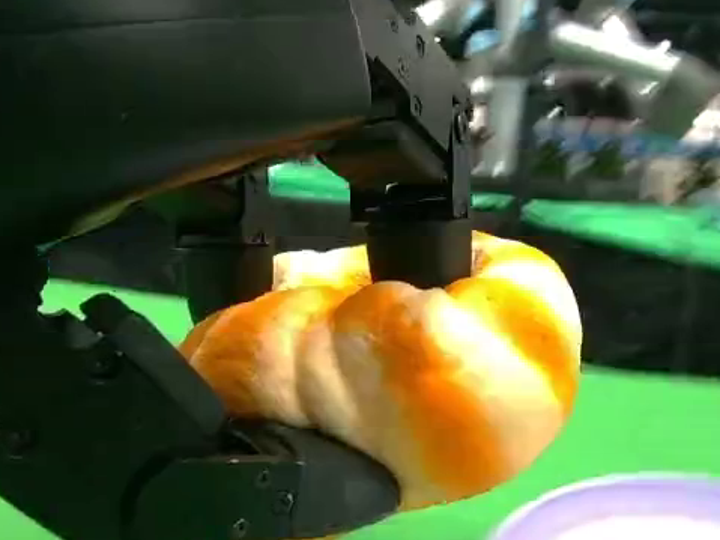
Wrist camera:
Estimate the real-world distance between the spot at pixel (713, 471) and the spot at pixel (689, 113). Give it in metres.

Roughly 1.202 metres.

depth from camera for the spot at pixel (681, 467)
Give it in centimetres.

I'd estimate 29.3 centimetres.

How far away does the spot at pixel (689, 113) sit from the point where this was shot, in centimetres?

126.8 centimetres from the camera.

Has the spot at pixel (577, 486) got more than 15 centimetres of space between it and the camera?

yes

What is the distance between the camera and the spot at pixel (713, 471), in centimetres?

I'd estimate 29.0 centimetres.

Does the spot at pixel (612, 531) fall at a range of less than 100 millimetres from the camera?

no

